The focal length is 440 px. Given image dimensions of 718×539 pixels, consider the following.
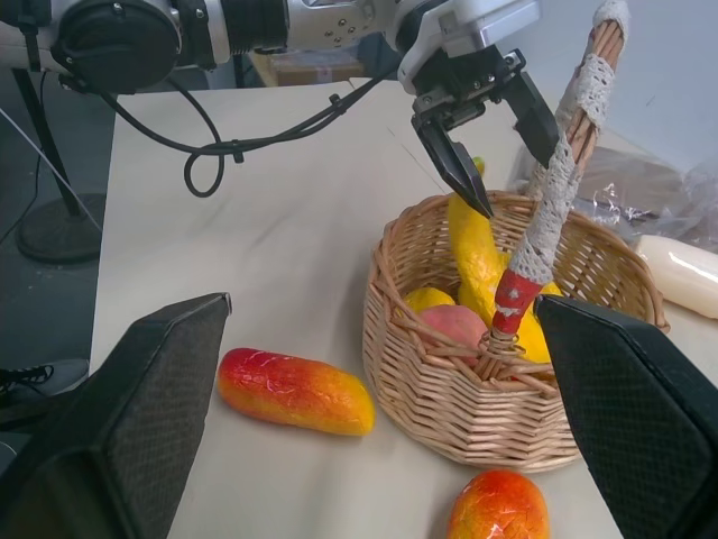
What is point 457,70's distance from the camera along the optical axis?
9.99 inches

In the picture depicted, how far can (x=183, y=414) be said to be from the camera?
74 mm

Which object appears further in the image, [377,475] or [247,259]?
[247,259]

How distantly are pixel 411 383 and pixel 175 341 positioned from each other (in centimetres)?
22.3

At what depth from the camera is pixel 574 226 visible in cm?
35.6

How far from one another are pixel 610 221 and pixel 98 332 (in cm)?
53.8

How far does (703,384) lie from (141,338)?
0.08 metres

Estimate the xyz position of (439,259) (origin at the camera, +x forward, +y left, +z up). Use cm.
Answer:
(39.3, -7.7, 0.7)

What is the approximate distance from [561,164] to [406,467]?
0.677ft

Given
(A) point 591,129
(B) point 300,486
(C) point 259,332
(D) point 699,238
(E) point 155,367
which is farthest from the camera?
(D) point 699,238

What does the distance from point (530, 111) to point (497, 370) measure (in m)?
0.15

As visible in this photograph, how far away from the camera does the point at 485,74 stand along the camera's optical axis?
252mm

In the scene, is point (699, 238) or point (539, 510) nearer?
point (539, 510)

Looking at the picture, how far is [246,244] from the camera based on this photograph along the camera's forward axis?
45.1 centimetres

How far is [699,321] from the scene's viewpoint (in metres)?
0.42

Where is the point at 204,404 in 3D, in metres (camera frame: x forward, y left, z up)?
(0.086, 0.029, -0.027)

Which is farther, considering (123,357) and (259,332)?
(259,332)

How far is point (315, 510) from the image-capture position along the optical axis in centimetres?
26.4

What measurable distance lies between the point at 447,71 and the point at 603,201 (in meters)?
0.36

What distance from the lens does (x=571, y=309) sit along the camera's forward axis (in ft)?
0.28

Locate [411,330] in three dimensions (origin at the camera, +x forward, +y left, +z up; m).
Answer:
(0.259, -0.034, -0.037)

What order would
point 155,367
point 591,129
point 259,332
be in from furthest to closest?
point 259,332 > point 591,129 > point 155,367

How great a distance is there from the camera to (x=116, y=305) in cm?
38.0
